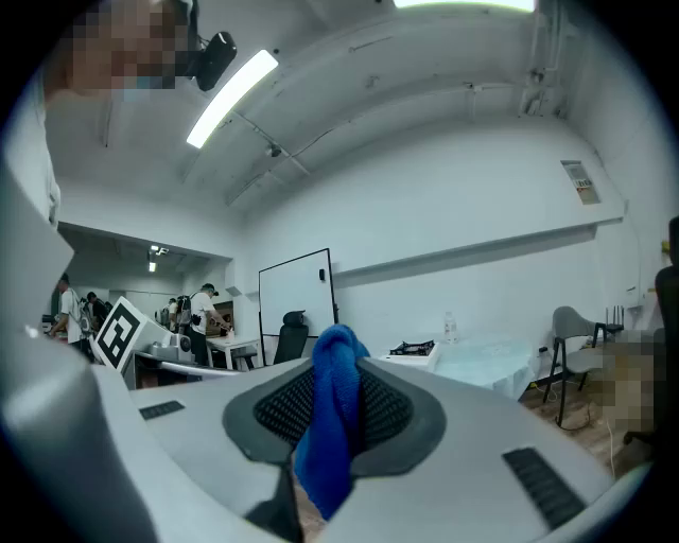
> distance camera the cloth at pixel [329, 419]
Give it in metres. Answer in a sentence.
The cloth at pixel [329, 419] sits about 0.08 metres away.
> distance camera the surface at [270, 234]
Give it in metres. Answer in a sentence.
The surface at [270, 234] sits about 2.31 metres away.
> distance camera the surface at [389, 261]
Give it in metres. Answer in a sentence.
The surface at [389, 261] sits about 1.45 metres away.
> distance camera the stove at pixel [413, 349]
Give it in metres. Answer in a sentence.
The stove at pixel [413, 349] sits about 0.80 metres away.
